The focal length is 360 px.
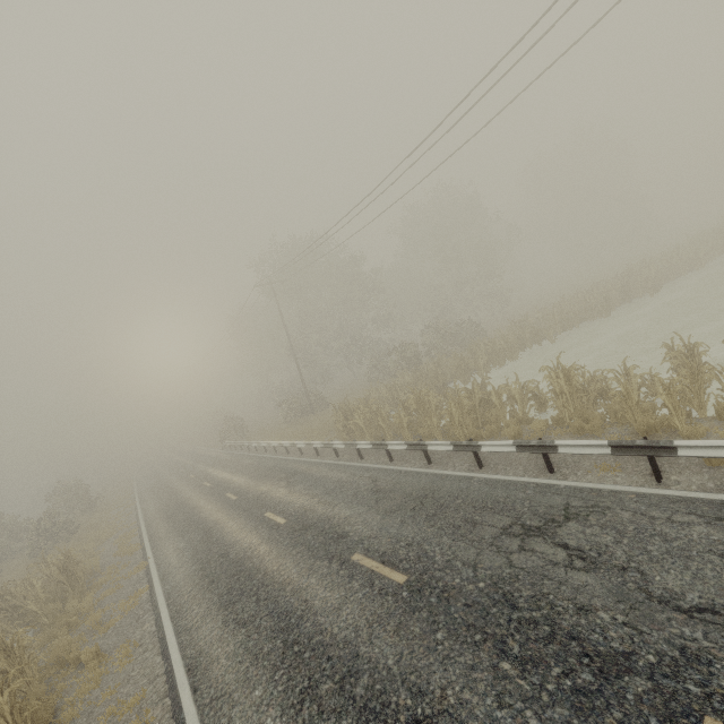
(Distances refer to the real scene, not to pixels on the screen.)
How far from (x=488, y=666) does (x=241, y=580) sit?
669 cm

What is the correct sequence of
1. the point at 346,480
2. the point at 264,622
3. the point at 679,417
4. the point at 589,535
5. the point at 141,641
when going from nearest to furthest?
1. the point at 589,535
2. the point at 264,622
3. the point at 679,417
4. the point at 141,641
5. the point at 346,480

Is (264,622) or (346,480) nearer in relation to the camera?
(264,622)

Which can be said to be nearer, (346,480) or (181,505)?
(346,480)

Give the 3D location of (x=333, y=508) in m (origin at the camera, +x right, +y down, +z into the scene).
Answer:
(-0.86, 4.38, 10.83)

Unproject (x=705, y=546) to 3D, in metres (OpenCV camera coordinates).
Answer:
(4.58, 2.47, 4.83)

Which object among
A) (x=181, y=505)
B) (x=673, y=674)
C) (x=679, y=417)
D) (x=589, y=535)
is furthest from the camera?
(x=181, y=505)

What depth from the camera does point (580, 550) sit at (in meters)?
5.59

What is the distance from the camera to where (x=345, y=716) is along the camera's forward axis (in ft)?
15.3

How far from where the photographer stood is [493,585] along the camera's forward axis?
18.4 feet

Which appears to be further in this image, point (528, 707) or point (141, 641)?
point (141, 641)

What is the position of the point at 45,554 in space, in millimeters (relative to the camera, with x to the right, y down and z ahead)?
(-18820, 11480, 21547)

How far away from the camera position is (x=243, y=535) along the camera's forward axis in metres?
11.7

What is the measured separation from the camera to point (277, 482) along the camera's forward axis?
1588cm

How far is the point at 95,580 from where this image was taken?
1434cm

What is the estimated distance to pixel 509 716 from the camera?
152 inches
